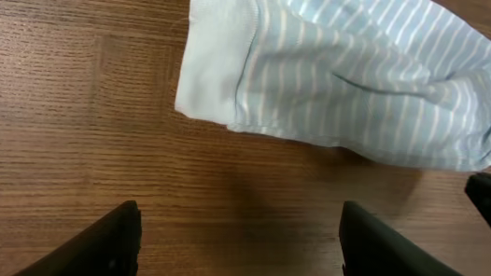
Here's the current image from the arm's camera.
Q1. gripper to the pale striped garment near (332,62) move?? left right up down fwd back
A1. 2.2 in right, 0.6 in up, 4.3 in forward

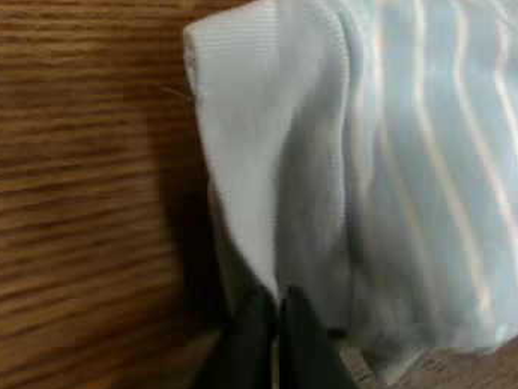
Q2. gripper to the pale striped garment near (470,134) move?? left right up down fwd back
A2. 1.6 in right, 1.1 in up, 0.9 in forward

